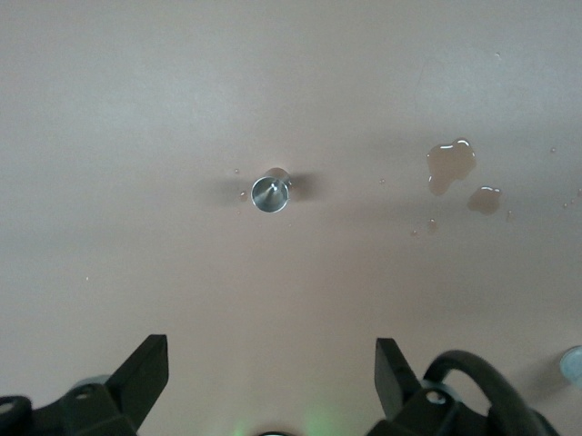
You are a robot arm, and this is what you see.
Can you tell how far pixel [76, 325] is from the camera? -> Around 647 millimeters.
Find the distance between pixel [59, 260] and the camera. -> I'd estimate 611 millimeters.
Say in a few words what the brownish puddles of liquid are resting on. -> On the pale, smooth surface
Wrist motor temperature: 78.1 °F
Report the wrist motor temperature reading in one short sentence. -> The wrist motor temperature is 78.1 °F.
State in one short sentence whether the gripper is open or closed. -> The gripper is open.
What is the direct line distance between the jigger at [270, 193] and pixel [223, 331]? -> My estimate is 315 millimeters.
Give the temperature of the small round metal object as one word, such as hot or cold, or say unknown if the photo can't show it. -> Unknown
